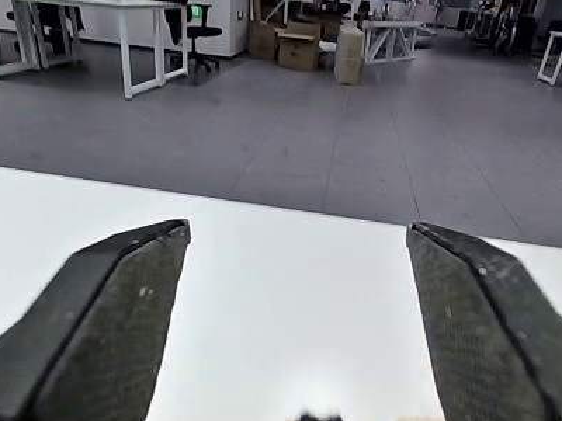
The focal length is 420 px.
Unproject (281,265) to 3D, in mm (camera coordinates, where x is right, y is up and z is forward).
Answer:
(1, -47, 361)

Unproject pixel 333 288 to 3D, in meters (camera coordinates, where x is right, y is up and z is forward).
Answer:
(0.043, -0.063, 0.340)

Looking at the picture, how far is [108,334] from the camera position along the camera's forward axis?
0.213 ft

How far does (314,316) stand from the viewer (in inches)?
12.17

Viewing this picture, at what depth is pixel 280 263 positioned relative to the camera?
1.199 feet

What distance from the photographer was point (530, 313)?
0.192ft

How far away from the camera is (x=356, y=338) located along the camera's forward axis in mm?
290

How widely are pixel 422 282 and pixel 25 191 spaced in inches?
18.28

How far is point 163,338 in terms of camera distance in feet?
0.28

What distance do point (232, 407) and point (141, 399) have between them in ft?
0.58

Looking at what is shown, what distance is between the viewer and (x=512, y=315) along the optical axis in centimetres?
5.9

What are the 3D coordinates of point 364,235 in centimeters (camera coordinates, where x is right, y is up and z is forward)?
(8.3, -2.4, 41.6)

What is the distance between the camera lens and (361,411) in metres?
0.24

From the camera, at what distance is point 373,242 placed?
0.41 meters
